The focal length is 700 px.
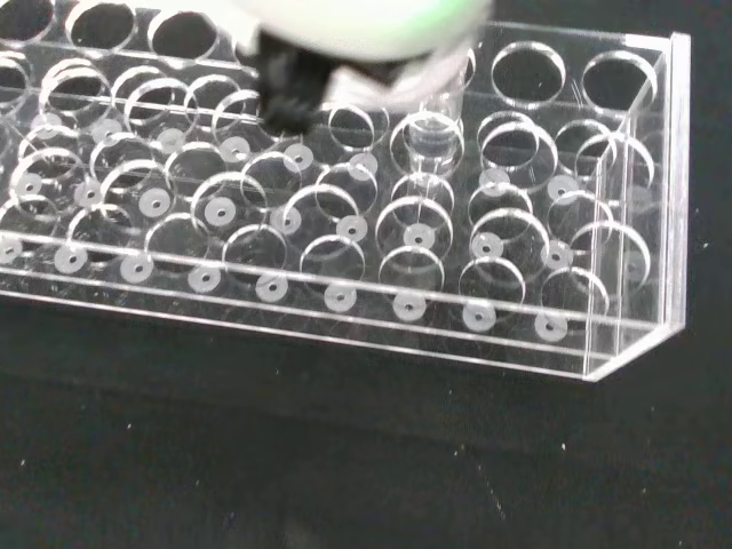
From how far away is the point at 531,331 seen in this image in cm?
23.5

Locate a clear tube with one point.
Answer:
(429, 135)

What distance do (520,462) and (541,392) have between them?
24 mm

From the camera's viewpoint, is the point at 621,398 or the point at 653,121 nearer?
the point at 653,121

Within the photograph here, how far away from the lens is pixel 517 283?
240 millimetres

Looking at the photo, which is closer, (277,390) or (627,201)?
(627,201)

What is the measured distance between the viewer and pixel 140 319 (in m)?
0.241

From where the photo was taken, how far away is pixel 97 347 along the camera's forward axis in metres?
0.238

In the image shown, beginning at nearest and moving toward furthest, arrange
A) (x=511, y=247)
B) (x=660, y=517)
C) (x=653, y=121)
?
(x=653, y=121) < (x=660, y=517) < (x=511, y=247)

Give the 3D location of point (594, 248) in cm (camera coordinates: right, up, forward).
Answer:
(7.7, 0.9, 24.1)

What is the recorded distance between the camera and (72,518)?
21.9cm

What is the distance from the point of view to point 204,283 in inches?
9.58

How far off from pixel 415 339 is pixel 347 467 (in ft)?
0.156

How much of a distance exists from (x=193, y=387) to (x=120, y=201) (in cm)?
7.3

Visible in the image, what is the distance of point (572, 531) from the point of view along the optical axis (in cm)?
21.7

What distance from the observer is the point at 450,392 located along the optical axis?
0.758 ft

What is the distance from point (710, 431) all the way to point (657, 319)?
0.081 meters

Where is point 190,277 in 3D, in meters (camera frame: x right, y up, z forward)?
(-0.062, -0.001, 0.244)
